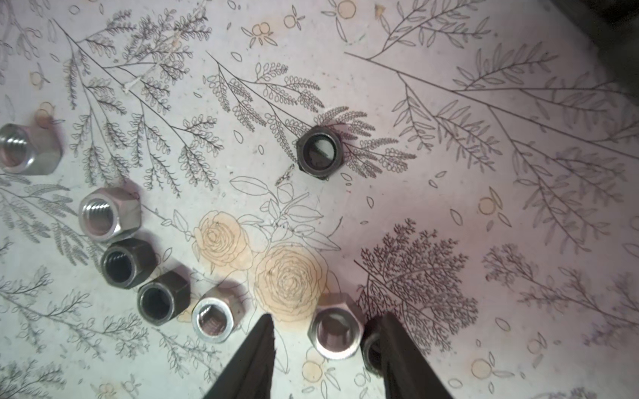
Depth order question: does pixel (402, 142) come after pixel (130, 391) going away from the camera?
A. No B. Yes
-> A
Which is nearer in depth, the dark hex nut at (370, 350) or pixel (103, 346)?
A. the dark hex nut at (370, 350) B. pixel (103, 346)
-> A
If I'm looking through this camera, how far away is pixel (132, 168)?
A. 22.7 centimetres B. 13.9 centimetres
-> B
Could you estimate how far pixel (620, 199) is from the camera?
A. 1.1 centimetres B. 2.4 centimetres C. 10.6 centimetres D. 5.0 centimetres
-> C
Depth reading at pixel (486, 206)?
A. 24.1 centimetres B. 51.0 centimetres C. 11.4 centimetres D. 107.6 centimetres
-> C
